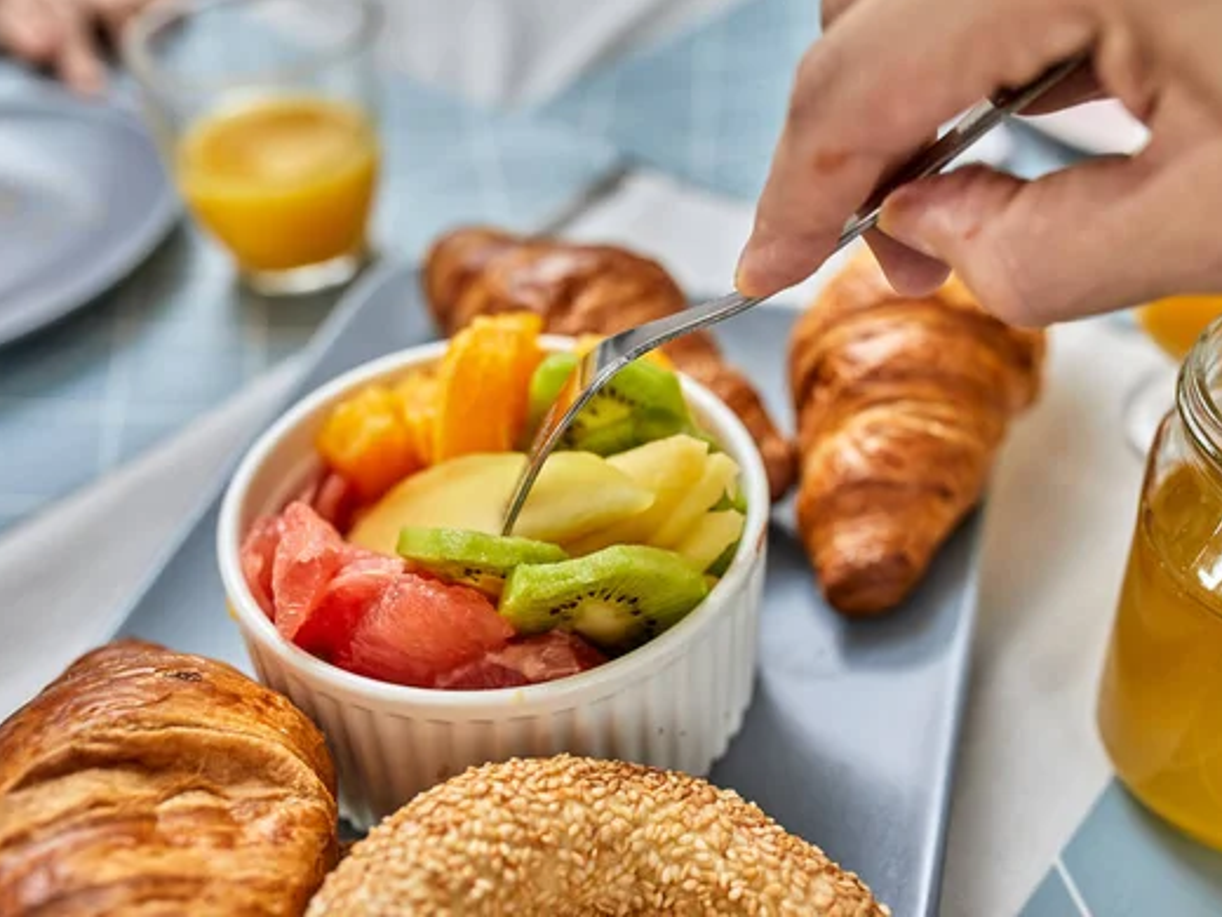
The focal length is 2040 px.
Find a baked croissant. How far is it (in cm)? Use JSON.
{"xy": [591, 309], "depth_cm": 50.9}
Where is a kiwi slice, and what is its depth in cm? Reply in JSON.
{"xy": [605, 596], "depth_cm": 38.8}
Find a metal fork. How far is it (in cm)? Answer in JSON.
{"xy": [734, 304], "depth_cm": 38.0}
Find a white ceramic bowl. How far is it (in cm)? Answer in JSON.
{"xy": [525, 720], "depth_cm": 39.1}
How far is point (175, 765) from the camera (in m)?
0.365
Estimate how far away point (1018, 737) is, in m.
0.432
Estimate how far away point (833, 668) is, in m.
0.445
